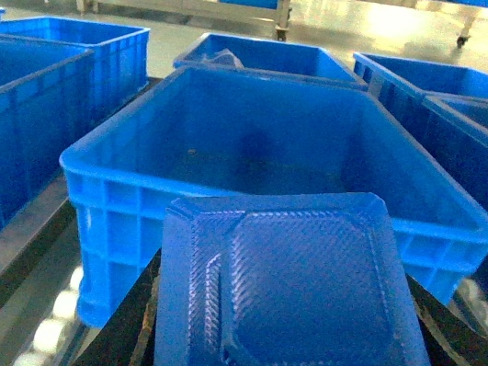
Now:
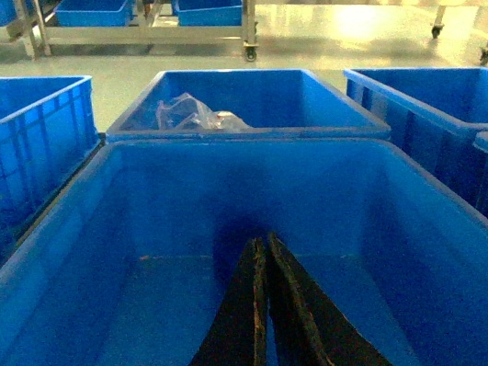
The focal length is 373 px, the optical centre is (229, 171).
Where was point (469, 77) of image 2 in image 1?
[457, 74]
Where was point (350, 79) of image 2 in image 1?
[357, 60]
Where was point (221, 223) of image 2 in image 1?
[244, 134]
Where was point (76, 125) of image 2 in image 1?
[135, 65]
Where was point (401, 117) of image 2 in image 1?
[385, 88]
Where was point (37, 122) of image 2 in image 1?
[115, 53]
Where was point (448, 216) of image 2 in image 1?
[384, 126]
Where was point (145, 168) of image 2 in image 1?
[199, 87]
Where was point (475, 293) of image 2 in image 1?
[388, 164]
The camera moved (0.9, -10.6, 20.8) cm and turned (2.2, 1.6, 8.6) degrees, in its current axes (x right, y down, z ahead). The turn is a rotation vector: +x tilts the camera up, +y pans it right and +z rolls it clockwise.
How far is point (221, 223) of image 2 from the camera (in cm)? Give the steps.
Same point in image 1: (244, 134)
Lens distortion: small
Without the rotation = (244, 134) rotated by (-2.2, -1.6, -8.6) degrees = (229, 147)
Parallax in y = 147 − 223 = -76 px
Pixels from centre = 147 − 171 = -24 px
Depth = (focal length × move down − pixels from centre × move ahead) / parallax = (373 × (-10.6) − (-24) × 20.8) / (-76) = (-3953.8 − (-499.2)) / (-76) = -3454.6 / (-76) = 45.5 cm
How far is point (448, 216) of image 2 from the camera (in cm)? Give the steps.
Same point in image 1: (384, 126)
Lens distortion: small
Without the rotation = (384, 126) rotated by (-2.2, -1.6, -8.6) degrees = (364, 119)
Parallax in y = 119 − 216 = -97 px
Pixels from centre = 119 − 171 = -52 px
Depth = (focal length × move down − pixels from centre × move ahead) / parallax = (373 × (-10.6) − (-52) × 20.8) / (-97) = (-3953.8 − (-1081.6)) / (-97) = -2872.2 / (-97) = 29.6 cm
